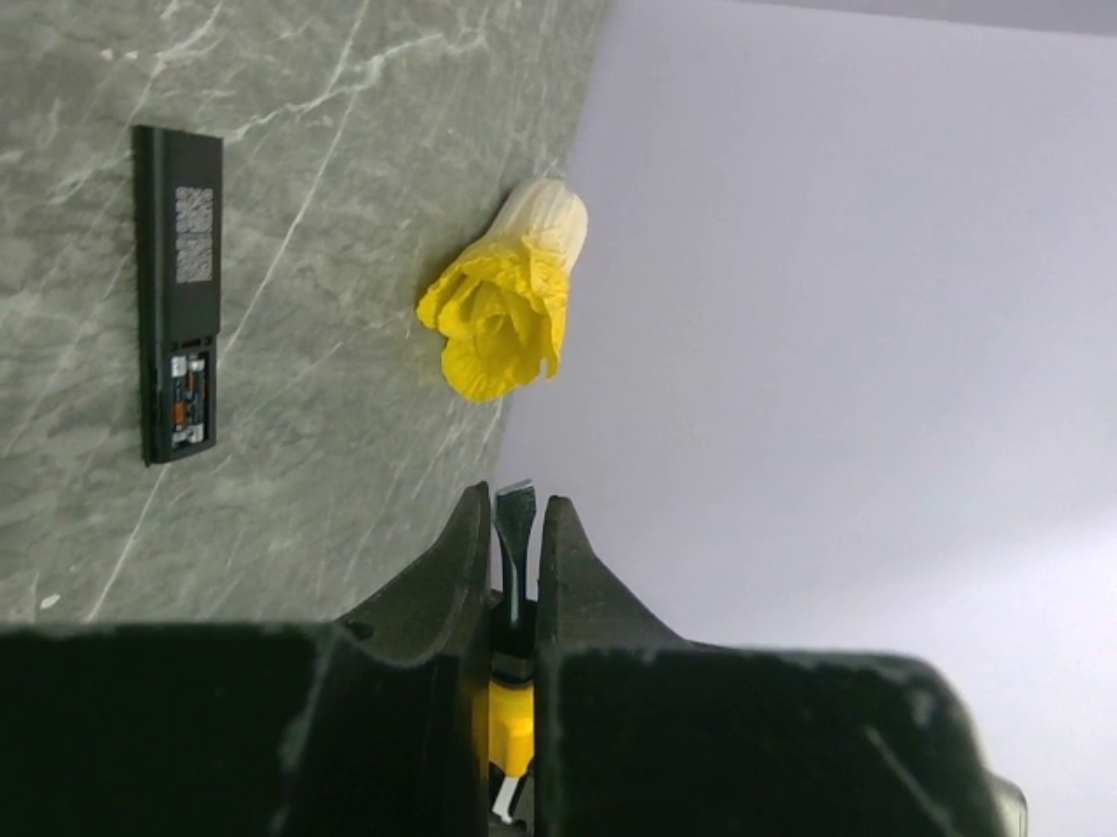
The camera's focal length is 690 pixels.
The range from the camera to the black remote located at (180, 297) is 302 mm.
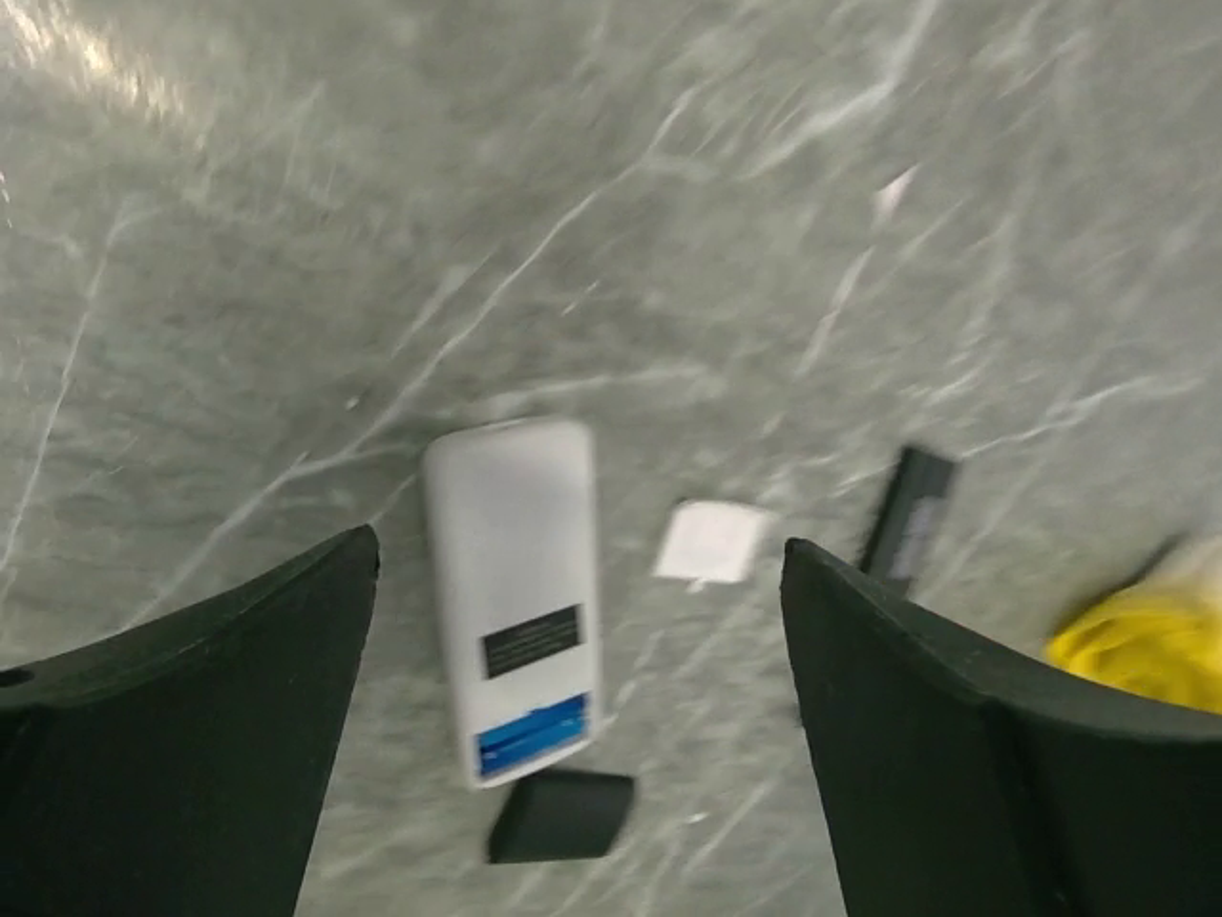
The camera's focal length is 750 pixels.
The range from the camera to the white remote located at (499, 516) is 232 mm.
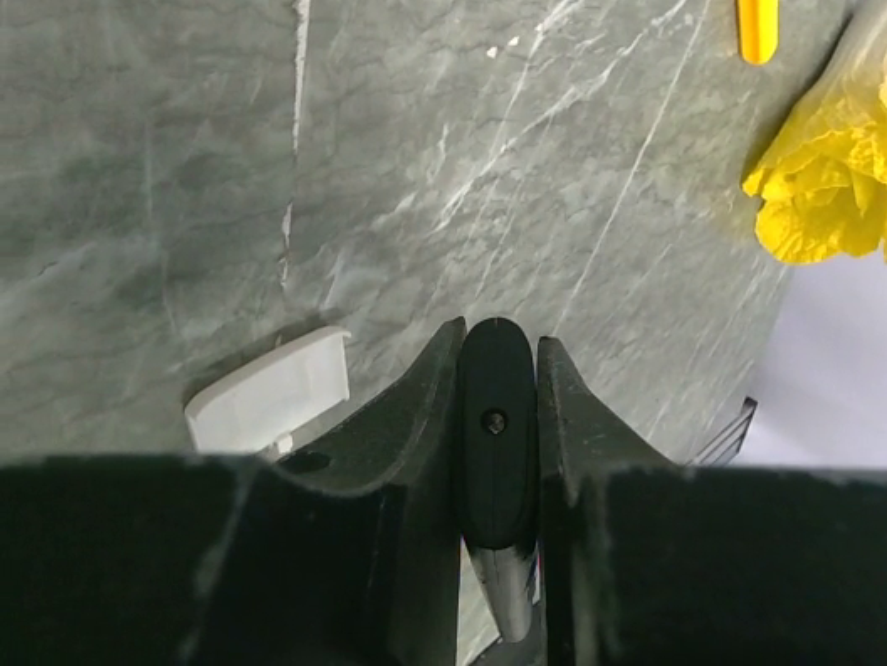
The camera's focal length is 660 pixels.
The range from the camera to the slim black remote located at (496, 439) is 86 mm.
